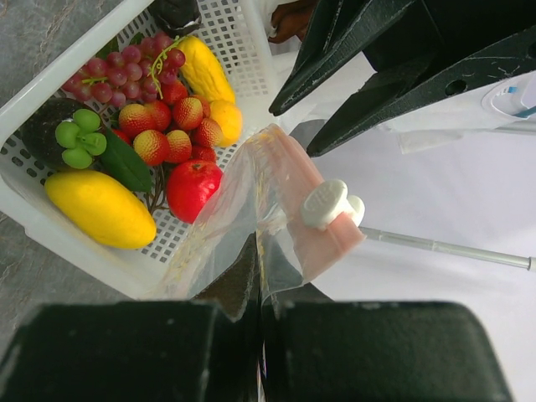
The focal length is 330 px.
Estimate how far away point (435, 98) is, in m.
0.162
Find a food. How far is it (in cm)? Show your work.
Location: (103, 208)
Opposite edges: (62, 172), (144, 244)
Size in pixels = √((144 - 62)² + (244 - 172)²) = 109 px
True size ≈ 11.1 cm
Distance from the camera = focal length × true size / size in pixels = 330 × 11.1 / 109 = 33.6 cm
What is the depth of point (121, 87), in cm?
33.8
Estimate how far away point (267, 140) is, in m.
0.154
